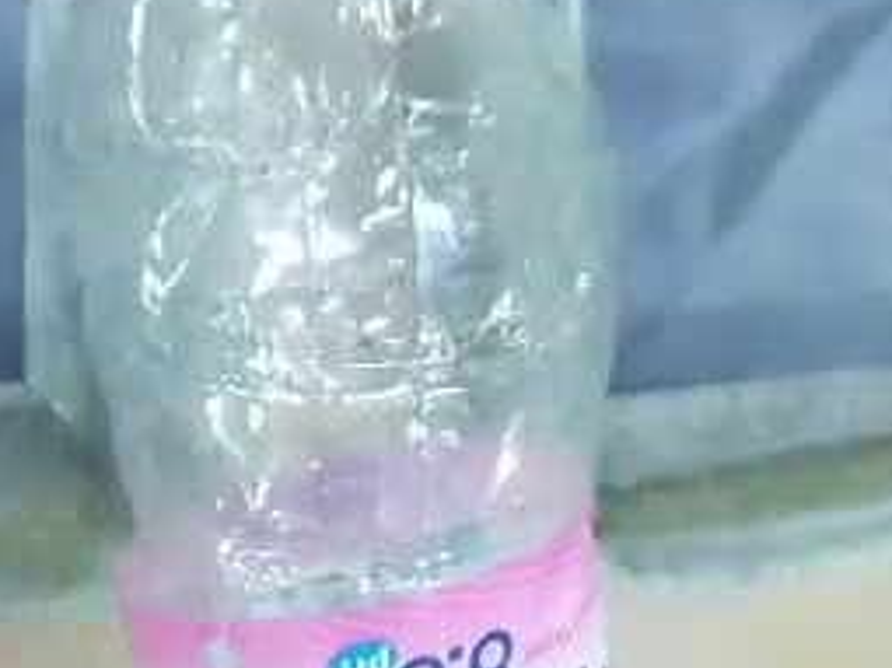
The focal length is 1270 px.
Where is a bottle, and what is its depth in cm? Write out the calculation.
Pixel: (344, 225)
Edges: (121, 572), (587, 528)
Apparent size = sqrt((587 - 121)^2 + (572 - 528)^2) = 468 px
Physical size ≈ 4.3 cm
Distance from the camera = focal length * physical size / apparent size = 1270 * 4.3 / 468 = 11.7 cm
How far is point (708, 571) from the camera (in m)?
0.296
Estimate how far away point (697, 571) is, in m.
0.296
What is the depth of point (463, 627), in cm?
10.7
